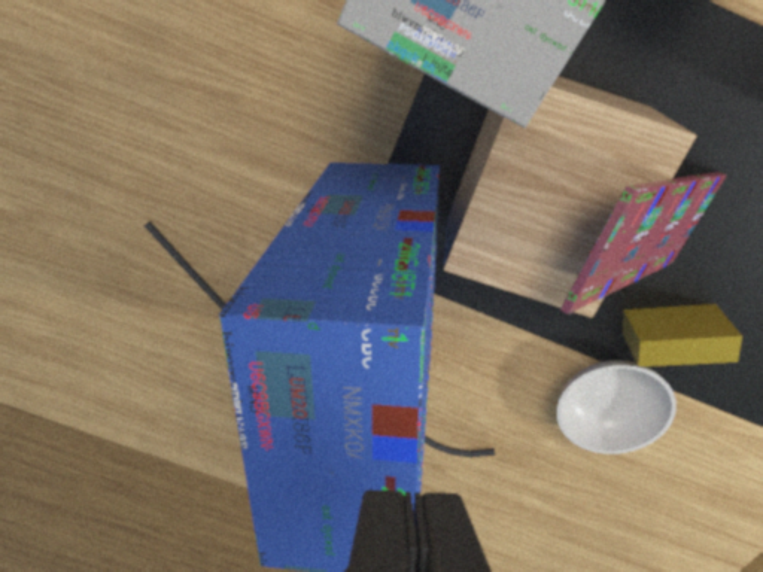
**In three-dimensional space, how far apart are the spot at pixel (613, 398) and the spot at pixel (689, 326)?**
100 mm

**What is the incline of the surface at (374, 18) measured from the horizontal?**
0 deg

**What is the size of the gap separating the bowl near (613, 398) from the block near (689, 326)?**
11 mm

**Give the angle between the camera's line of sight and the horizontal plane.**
61 deg

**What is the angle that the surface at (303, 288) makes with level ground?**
90 deg

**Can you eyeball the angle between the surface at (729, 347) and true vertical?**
90 deg

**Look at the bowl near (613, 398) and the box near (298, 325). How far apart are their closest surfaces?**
112 mm

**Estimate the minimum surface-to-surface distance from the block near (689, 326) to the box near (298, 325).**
152 mm

